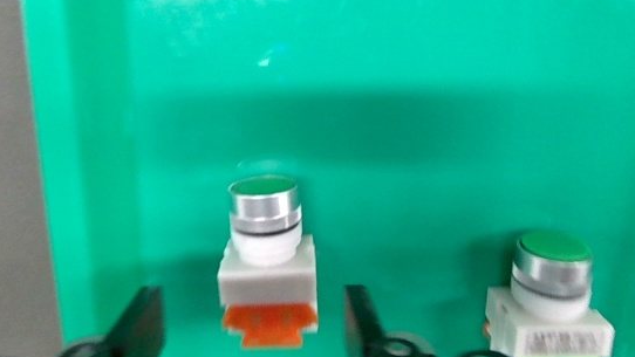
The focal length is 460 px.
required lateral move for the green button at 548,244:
right
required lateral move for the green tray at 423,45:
right
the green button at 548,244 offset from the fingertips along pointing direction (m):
0.019
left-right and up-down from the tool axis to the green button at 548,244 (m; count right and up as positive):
[0.117, 0.025]
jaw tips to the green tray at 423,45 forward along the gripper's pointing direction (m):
0.016
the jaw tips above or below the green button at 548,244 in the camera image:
below
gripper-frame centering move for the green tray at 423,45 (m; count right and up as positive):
[0.063, 0.103]
